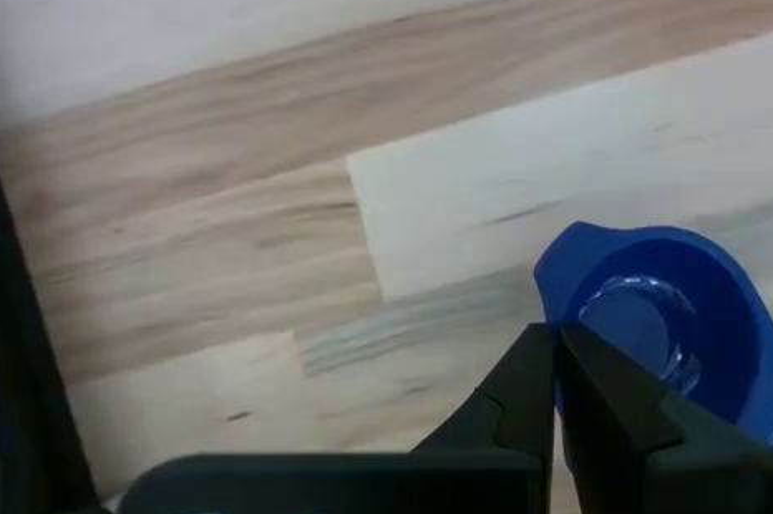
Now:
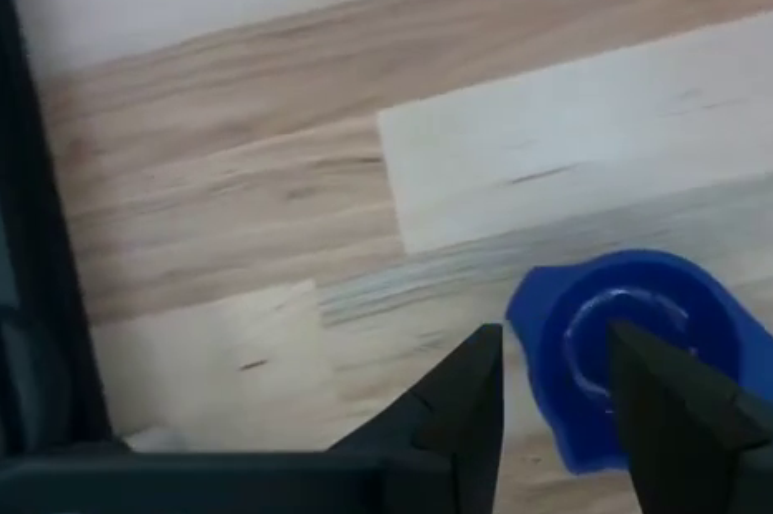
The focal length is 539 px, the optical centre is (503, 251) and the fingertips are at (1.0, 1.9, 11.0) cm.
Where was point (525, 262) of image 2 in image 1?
[508, 304]
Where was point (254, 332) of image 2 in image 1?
[236, 383]
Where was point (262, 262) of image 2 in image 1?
[239, 313]
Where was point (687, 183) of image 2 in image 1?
[672, 216]
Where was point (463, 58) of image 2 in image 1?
[436, 97]
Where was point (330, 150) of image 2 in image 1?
[303, 195]
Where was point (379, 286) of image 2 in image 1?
[359, 333]
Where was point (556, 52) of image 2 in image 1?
[533, 86]
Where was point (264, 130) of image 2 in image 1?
[233, 177]
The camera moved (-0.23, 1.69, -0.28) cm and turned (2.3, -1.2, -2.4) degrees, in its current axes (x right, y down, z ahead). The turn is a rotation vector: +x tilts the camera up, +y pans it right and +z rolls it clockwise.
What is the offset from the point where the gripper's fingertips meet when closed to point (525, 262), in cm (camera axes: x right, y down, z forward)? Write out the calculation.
Same point in image 1: (508, 304)
Lens distortion: small
Without the rotation = (508, 304) rotated by (-2.3, 1.2, 2.4) degrees = (517, 326)
Parallax in y = 326 - 262 = 64 px
Pixels from centre = 326 - 251 = 75 px
Depth = (focal length * move down - pixels from centre * move ahead) / parallax = (539 * 1.69 - 75 * (-0.28)) / 64 = (910.91 - (-21)) / 64 = 931.91 / 64 = 14.6 cm
Right of the camera = (x - centre x) * depth / focal length = (525 - 503) * 14.6 / 539 = 0.6 cm
Down from the camera = (y - centre y) * depth / focal length = (262 - 251) * 14.6 / 539 = 0.3 cm
Offset = (right, down, depth) - fingertips = (0.6, 0.3, 14.6) - (1.0, 1.9, 11.0) = (-0.4, -1.6, 3.6) cm
Between the fingers? no
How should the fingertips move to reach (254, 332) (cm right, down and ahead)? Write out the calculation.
Same point in image 1: (236, 383)
Lens distortion: small
Without the rotation = (236, 383) rotated by (-2.3, 1.2, 2.4) degrees = (242, 394)
Parallax in y = 394 - 332 = 62 px
Pixels from centre = 394 - 251 = 143 px
Depth = (focal length * move down - pixels from centre * move ahead) / parallax = (539 * 1.69 - 143 * (-0.28)) / 62 = (910.91 - (-40.04)) / 62 = 950.95 / 62 = 15.3 cm
Right of the camera = (x - centre x) * depth / focal length = (254 - 503) * 15.3 / 539 = -7.1 cm
Down from the camera = (y - centre y) * depth / focal length = (332 - 251) * 15.3 / 539 = 2.3 cm
Offset = (right, down, depth) - fingertips = (-7.1, 2.3, 15.3) - (1.0, 1.9, 11.0) = (-8.1, 0.4, 4.3) cm
Between the fingers? no
